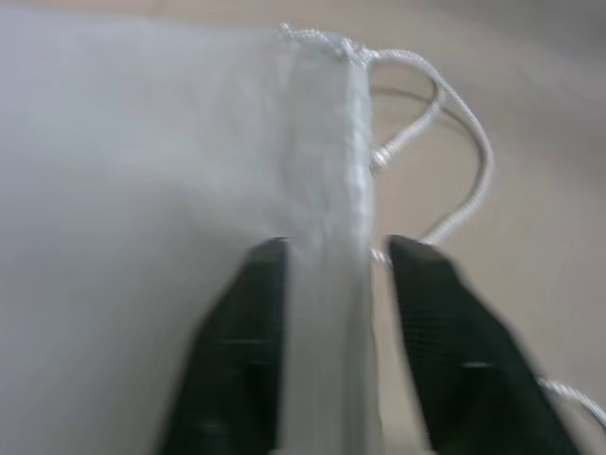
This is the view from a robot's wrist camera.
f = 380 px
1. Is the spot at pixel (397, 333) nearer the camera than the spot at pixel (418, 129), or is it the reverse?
That would be the spot at pixel (397, 333).
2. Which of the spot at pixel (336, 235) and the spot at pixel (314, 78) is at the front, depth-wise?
That's the spot at pixel (336, 235).
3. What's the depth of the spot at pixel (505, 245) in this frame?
124mm.
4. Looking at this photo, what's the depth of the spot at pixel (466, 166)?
Maybe 138mm.
